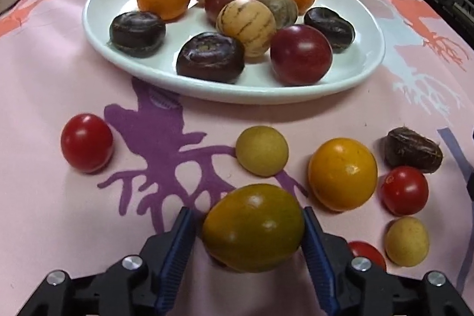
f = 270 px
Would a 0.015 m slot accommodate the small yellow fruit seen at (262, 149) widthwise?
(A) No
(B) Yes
A
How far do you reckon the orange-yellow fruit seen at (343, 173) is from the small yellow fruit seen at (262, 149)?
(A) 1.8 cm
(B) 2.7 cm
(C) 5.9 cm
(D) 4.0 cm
D
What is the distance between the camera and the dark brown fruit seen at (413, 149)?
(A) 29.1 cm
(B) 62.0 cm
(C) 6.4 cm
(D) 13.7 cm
D
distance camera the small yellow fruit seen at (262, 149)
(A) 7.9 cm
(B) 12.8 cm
B
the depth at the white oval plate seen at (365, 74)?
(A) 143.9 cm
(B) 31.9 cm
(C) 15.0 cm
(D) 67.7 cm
C
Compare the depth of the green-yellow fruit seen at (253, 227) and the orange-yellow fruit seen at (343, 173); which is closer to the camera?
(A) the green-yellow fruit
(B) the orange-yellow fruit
A
